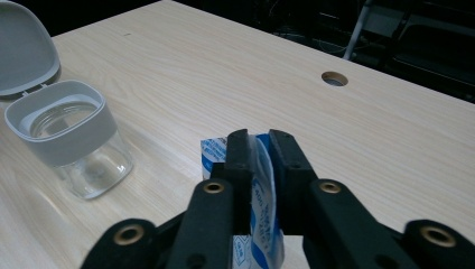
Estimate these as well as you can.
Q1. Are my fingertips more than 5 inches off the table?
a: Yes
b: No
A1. a

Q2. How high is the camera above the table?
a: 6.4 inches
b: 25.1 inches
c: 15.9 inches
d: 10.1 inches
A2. d

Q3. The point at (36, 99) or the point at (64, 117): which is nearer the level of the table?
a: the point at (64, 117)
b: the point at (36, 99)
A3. a

